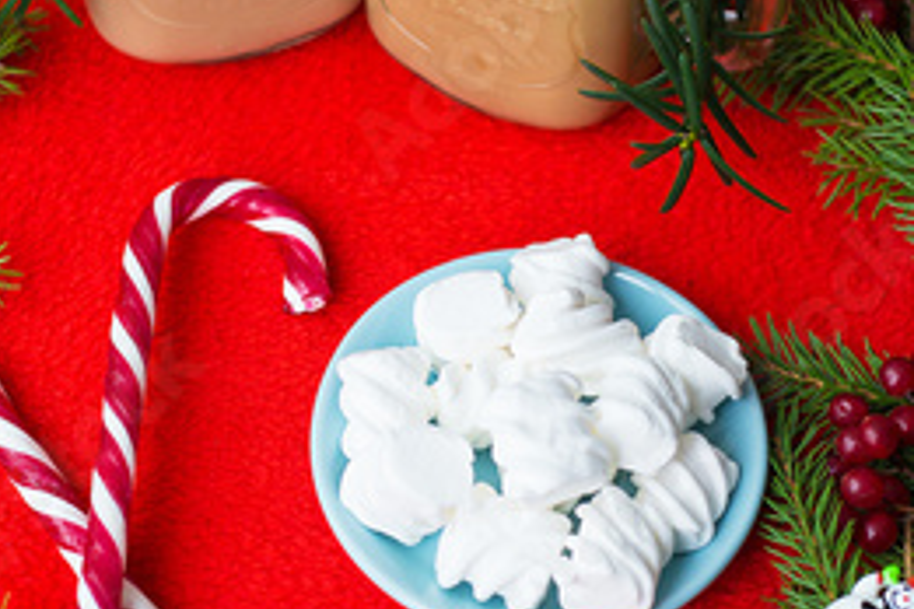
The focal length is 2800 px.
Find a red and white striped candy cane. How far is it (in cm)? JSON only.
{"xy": [120, 474], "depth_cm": 65.4}
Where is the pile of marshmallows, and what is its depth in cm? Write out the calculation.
Pixel: (541, 435)
Edge pixels: (341, 397), (737, 470)
Size in the image = √((737 − 341)² + (470 − 397)²) = 403 px
True size ≈ 9.2 cm
Distance from the camera = focal length × true size ÷ size in the image = 2800 × 9.2 ÷ 403 = 63.9 cm
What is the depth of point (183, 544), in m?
0.665
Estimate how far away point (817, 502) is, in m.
0.649
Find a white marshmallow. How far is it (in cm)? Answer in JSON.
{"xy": [611, 561], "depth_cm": 62.1}
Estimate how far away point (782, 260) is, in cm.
70.0
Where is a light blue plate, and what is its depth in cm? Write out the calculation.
Pixel: (421, 558)
Edge pixels: (313, 467), (761, 495)
Size in the image = √((761 − 313)² + (495 − 467)²) = 449 px
True size ≈ 10.2 cm
Distance from the camera = focal length × true size ÷ size in the image = 2800 × 10.2 ÷ 449 = 63.6 cm
